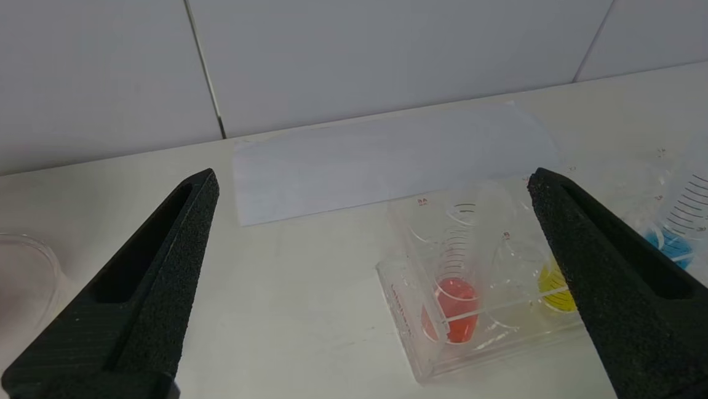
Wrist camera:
pixel (29, 127) camera range (centimetres): 32.5
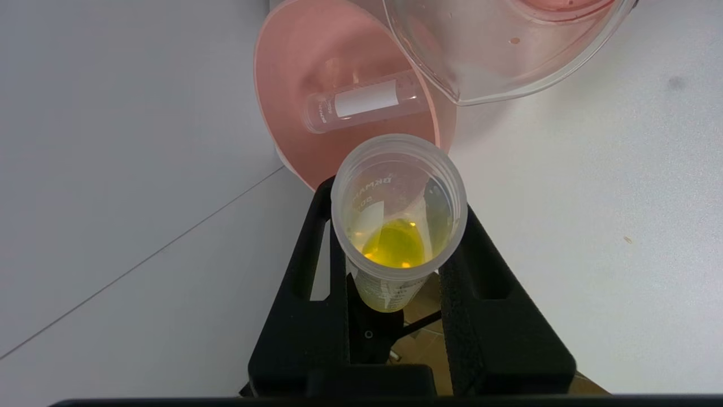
pixel (645, 124) camera range (centimetres): 19.7
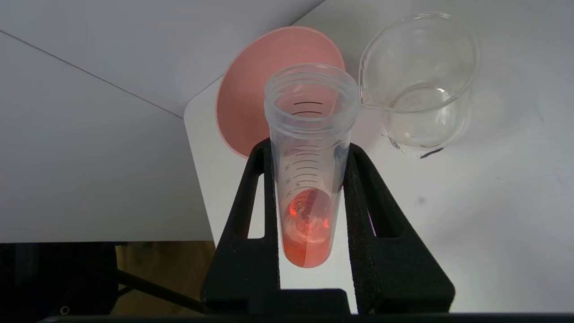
pixel (419, 264) camera range (centimetres): 7.0
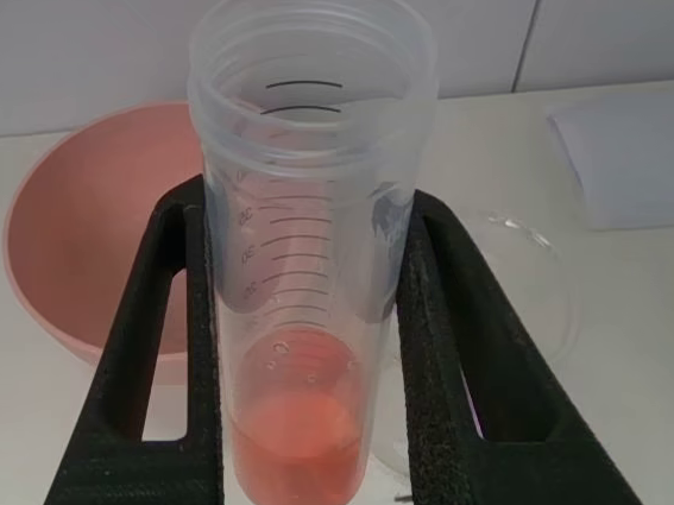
the pink bowl at (86, 239) camera range (centimetres): 38.6
